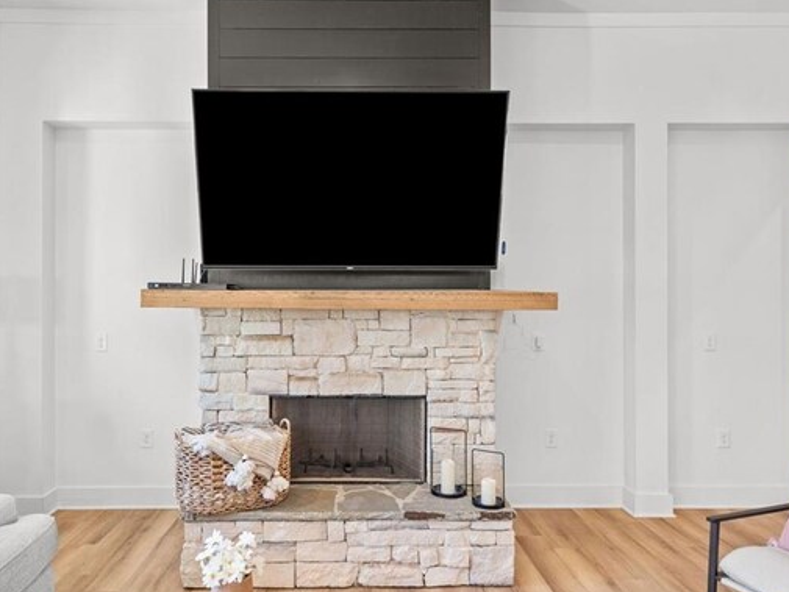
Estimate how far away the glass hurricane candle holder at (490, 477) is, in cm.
341.1
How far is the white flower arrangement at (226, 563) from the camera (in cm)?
184.3
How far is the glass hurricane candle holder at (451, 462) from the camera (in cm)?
349.0
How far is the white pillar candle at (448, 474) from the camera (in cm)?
331.4
